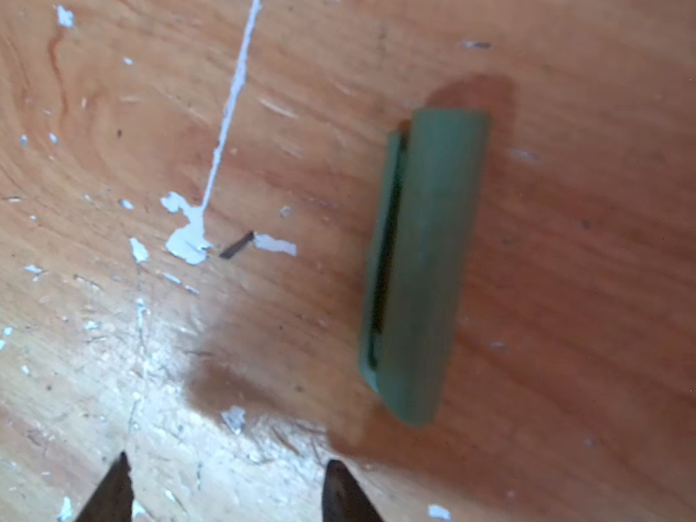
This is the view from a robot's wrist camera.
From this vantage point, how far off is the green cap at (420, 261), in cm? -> The green cap at (420, 261) has a depth from the camera of 9.2 cm.
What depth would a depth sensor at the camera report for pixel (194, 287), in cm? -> The distance between the camera and pixel (194, 287) comes out to 10.3 cm.
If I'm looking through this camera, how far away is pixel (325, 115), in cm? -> From where the picture was taken, pixel (325, 115) is about 9.5 cm away.
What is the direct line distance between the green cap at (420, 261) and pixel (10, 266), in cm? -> The green cap at (420, 261) and pixel (10, 266) are 10.5 cm apart.
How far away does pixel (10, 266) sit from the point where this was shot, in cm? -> Pixel (10, 266) lies at roughly 10.2 cm from the camera.
